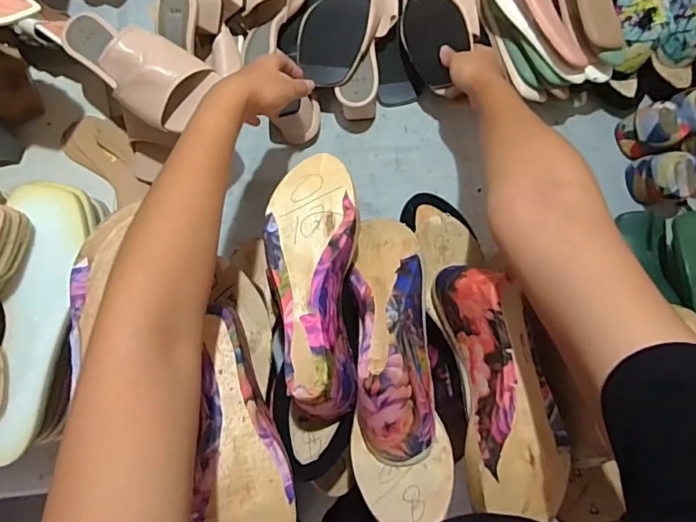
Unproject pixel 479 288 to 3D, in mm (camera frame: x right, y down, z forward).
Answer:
(111, 22, 426)

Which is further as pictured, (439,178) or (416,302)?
(439,178)

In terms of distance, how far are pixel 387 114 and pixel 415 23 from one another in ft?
0.41

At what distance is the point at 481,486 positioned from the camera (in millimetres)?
399

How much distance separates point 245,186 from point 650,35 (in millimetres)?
564

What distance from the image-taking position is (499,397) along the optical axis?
0.41m

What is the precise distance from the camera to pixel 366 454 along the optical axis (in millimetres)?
426

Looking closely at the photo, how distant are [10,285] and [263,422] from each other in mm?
272

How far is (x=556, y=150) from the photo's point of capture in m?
0.39

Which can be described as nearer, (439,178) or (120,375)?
(120,375)

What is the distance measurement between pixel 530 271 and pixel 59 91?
0.67 metres

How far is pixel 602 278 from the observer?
0.30 meters

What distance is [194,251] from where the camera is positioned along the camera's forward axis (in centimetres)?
32.5

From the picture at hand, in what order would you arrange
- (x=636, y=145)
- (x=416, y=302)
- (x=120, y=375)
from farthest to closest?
(x=636, y=145), (x=416, y=302), (x=120, y=375)

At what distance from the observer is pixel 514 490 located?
401 millimetres

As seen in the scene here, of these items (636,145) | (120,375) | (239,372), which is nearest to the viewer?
(120,375)

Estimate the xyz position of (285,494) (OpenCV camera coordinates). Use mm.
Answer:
(-47, 171, 377)

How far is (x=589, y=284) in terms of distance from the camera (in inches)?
11.95

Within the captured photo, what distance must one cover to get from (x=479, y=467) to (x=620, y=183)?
1.589ft

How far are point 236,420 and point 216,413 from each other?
16mm

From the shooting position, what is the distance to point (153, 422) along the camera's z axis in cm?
25.4

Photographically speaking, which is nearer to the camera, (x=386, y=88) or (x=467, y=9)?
(x=467, y=9)

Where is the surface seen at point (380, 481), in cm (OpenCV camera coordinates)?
(2.5, 17.2, 40.5)
